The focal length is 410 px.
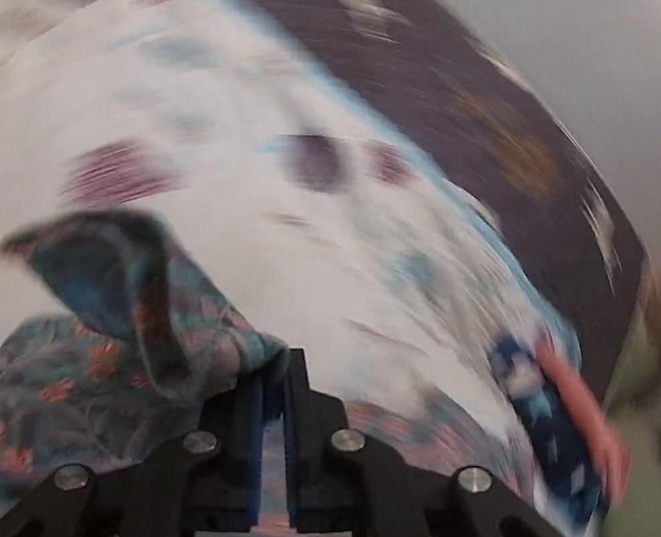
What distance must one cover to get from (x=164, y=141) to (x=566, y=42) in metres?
1.156

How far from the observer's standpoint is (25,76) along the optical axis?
1.106 feet

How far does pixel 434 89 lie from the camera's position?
0.852 metres

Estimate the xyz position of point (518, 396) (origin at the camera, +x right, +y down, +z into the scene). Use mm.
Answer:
(310, 204, 597)

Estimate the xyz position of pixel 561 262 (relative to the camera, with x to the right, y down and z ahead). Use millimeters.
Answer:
(606, -12, 957)

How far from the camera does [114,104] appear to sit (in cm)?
38.6

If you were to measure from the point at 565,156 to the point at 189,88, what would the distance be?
3.324ft

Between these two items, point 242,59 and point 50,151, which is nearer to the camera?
point 50,151

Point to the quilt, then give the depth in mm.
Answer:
(223, 103), 557 mm

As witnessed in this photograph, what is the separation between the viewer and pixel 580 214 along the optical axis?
3.334 ft

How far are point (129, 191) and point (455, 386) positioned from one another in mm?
383

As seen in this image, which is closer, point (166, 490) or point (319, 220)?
point (166, 490)

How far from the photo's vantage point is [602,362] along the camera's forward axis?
1.018 metres

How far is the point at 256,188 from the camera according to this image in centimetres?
46.3

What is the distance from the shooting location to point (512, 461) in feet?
1.325

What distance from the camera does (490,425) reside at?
43.3cm

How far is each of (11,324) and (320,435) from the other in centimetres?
23.1

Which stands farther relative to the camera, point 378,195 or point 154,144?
point 378,195
